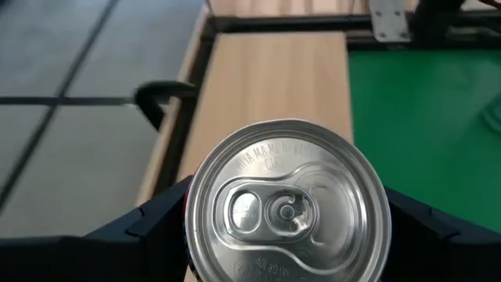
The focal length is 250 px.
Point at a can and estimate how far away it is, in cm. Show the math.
Pixel: (287, 222)
Edge pixels: (187, 200), (387, 200)
Apparent span = 387 - 187 = 200 px
True span ≈ 6.3 cm
Depth = focal length × true span / apparent span = 250 × 6.3 / 200 = 7.9 cm
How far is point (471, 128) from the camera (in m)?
0.34
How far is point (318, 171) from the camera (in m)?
0.09
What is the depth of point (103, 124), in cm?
152.1
